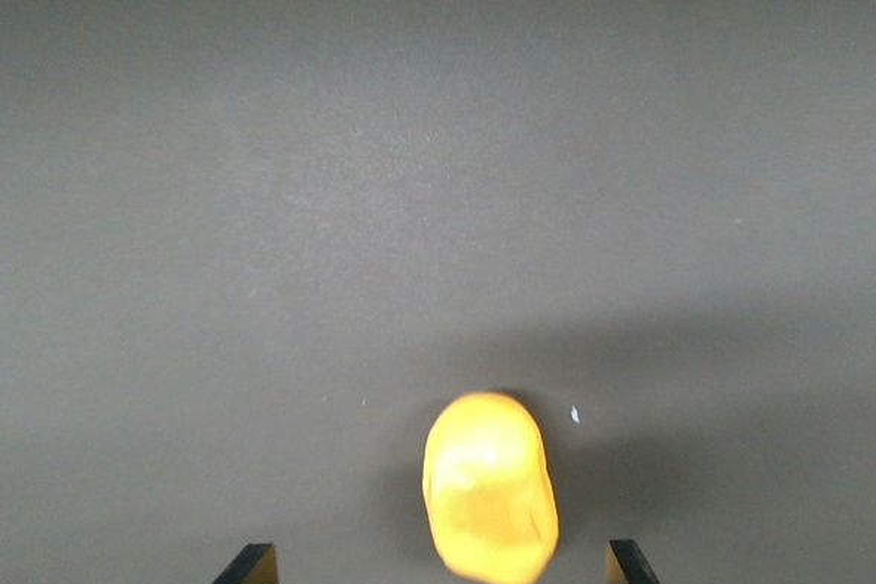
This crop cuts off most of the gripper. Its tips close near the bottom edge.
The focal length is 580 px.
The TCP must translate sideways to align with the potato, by 14 mm to the right.
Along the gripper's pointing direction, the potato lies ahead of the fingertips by 88 mm.
